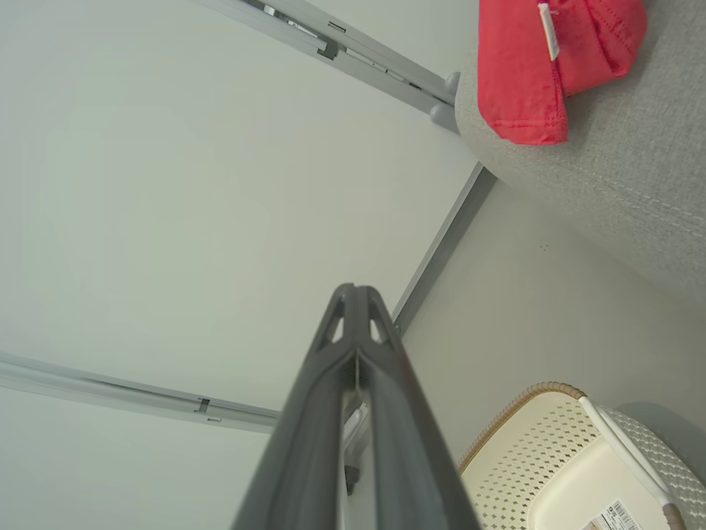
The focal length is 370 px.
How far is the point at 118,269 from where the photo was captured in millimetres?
864

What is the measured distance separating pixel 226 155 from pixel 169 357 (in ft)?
1.93

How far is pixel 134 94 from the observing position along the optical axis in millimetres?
706

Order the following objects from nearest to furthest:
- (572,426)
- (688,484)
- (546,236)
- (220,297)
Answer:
(688,484), (572,426), (546,236), (220,297)

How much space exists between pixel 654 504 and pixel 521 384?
250mm

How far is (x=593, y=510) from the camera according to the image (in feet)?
1.55

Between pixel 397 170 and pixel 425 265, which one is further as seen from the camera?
pixel 425 265

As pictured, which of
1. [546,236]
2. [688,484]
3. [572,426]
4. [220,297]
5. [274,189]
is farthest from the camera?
[220,297]

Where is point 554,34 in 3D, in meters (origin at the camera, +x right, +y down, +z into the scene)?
(0.115, -0.132, 0.209)

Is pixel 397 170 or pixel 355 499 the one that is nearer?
pixel 397 170

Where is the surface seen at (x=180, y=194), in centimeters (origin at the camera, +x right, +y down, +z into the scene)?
(-38.5, -15.8, 80.6)

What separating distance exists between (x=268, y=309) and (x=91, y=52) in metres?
0.67

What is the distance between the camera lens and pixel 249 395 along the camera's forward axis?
1108 mm

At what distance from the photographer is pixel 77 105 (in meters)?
0.70

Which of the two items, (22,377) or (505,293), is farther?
(22,377)

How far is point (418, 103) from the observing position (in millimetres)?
789

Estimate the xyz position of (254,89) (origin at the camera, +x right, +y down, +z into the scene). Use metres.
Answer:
(-0.199, -0.355, 0.734)

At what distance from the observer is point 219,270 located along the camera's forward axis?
904 millimetres

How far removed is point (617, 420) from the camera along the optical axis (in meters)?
0.36

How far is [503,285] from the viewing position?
2.525ft

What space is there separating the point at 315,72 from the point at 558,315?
25.44 inches

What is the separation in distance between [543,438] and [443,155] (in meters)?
0.60

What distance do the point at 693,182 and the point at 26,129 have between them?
1.00 meters
